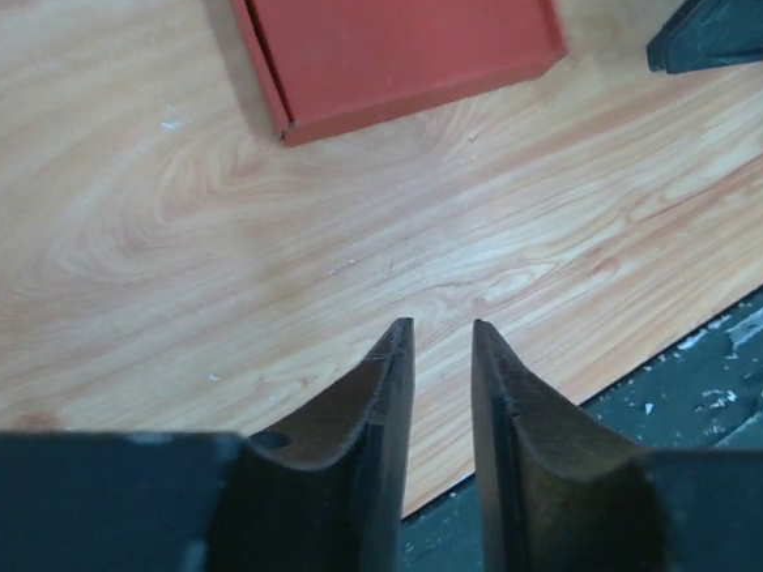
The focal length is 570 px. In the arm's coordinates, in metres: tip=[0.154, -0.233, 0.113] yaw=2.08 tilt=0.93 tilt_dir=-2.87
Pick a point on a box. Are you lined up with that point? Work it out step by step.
Box: at (392, 24)
Going straight down, the gripper lands at: (366, 302)
Offset right in the image ≈ 0.003 m
Offset up in the image ≈ 0.112 m
Image right, in the arm's axes = (cos(yaw), sin(yaw)) = (cos(2.08), sin(2.08)) = (-0.487, 0.873)
Image up, in the arm's axes = (-sin(yaw), cos(yaw)) = (-0.873, -0.487)
Move = offset right × image right + offset up × image up = 0.003 × (-0.487, 0.873) + 0.112 × (-0.873, -0.487) = (-0.099, -0.052) m
New position = tip + move = (0.154, -0.233) + (-0.099, -0.052) = (0.055, -0.285) m
Length of the move = √((-0.099)² + (-0.052)²) = 0.112 m
Lined up (within 0.02 m)? 0.112 ≥ 0.02, so no
